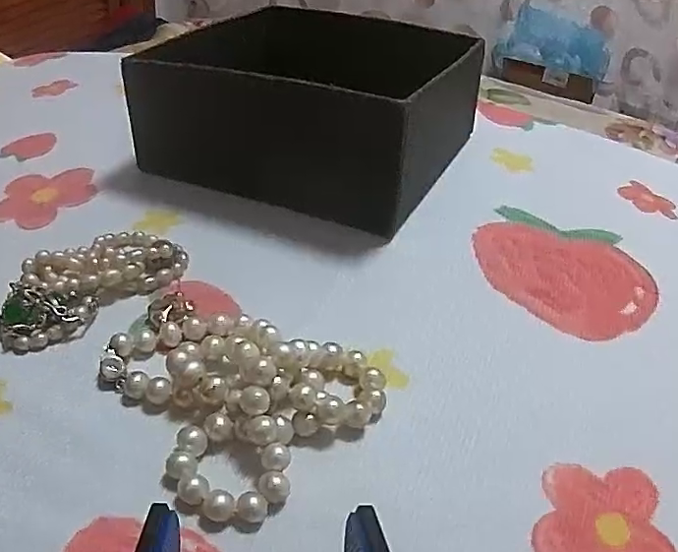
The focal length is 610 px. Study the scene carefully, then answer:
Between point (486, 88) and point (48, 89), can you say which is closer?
point (48, 89)

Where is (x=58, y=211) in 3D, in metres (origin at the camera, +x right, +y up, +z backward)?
(-0.122, 0.032, -0.246)

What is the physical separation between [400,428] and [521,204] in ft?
0.49

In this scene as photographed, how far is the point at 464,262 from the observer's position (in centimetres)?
22.9

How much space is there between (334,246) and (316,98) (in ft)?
0.18

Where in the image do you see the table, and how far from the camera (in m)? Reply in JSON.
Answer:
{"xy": [462, 549], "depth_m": 0.132}

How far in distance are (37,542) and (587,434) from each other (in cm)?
15.3

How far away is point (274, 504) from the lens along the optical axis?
0.14 m

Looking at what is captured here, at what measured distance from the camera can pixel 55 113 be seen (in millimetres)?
344

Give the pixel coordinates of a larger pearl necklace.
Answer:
(254,392)

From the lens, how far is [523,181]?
0.29 meters

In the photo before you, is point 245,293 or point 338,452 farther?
point 245,293

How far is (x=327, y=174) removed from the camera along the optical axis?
0.23 meters

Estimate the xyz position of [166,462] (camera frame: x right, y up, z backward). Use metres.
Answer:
(-0.042, -0.046, -0.140)

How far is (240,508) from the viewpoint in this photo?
13.3 cm

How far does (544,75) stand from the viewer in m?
1.79

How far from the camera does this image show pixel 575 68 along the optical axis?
1811 mm

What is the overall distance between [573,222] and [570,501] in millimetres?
151

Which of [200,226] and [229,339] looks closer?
[229,339]
